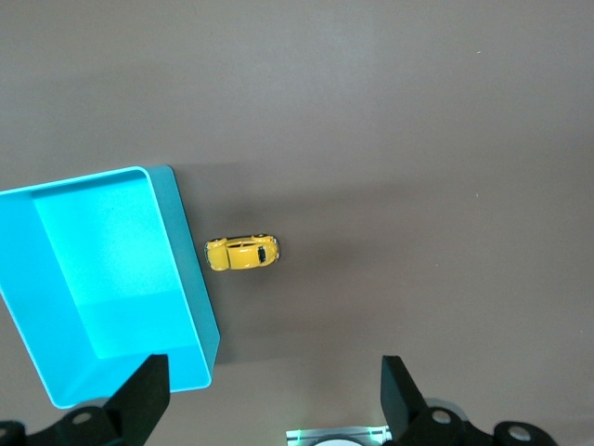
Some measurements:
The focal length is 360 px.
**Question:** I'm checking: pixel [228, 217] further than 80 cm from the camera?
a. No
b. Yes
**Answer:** a

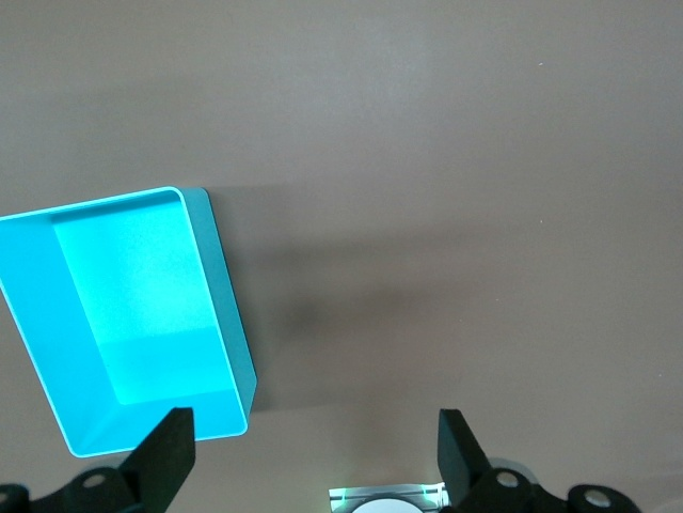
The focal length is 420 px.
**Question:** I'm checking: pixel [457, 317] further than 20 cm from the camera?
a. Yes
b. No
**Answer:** a

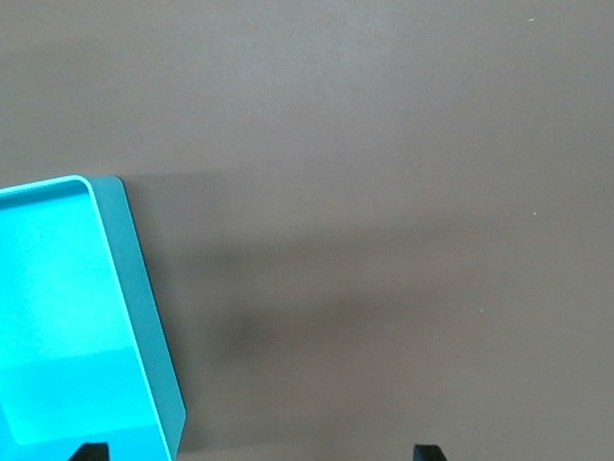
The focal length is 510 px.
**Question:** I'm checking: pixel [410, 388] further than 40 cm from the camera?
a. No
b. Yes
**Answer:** b

